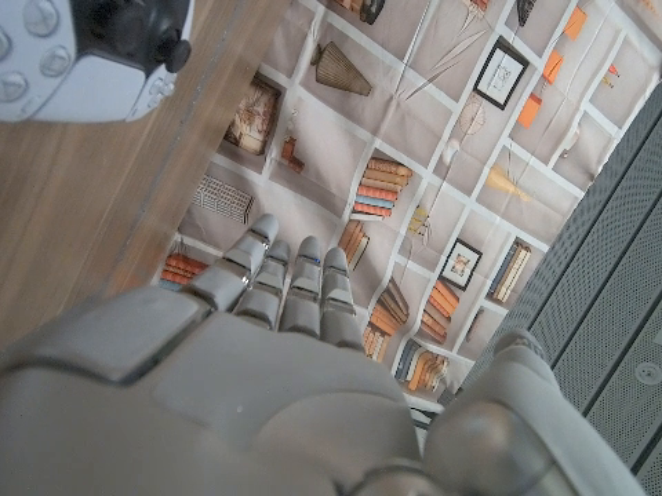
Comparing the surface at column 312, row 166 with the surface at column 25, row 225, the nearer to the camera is the surface at column 25, row 225.
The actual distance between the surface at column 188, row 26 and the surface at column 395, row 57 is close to 58.5 cm.
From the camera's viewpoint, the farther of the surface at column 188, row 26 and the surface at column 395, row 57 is the surface at column 395, row 57.
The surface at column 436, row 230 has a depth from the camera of 77.3 cm.
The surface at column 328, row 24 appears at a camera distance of 63.1 cm.
